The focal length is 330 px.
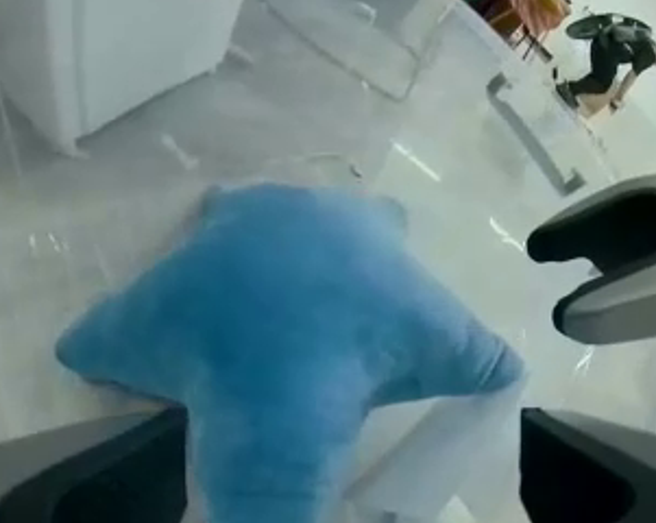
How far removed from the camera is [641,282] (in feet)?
0.329

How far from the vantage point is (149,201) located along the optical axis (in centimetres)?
34.6

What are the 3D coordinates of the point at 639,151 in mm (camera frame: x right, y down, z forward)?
(3649, -1316, 2806)

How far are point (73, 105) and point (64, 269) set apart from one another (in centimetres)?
16.6

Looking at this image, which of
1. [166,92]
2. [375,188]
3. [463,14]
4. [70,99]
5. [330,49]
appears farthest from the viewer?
[330,49]

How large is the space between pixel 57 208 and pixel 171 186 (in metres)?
0.127

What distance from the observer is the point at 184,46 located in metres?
0.374

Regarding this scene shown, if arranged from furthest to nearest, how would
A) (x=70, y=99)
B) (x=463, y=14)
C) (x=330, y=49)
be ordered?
1. (x=330, y=49)
2. (x=463, y=14)
3. (x=70, y=99)

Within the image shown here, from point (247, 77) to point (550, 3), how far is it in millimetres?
2463

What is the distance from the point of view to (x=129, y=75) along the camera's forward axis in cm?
32.4

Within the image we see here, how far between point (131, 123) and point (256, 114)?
18.5 centimetres

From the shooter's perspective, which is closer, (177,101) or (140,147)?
(140,147)

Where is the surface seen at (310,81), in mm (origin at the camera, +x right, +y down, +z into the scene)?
(-38, -349, 591)

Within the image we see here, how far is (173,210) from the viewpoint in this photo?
35.5cm

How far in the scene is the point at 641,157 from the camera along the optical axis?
9.079ft

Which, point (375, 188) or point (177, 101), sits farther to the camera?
point (375, 188)

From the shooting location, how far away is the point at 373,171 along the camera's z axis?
1.795 ft

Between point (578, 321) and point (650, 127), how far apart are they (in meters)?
4.965

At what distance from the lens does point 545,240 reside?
179mm

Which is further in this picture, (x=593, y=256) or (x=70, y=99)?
(x=70, y=99)

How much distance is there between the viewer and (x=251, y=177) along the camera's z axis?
42.7 cm

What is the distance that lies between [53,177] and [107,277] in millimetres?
142

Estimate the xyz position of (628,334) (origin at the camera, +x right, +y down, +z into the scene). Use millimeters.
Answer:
(125, 31, 104)
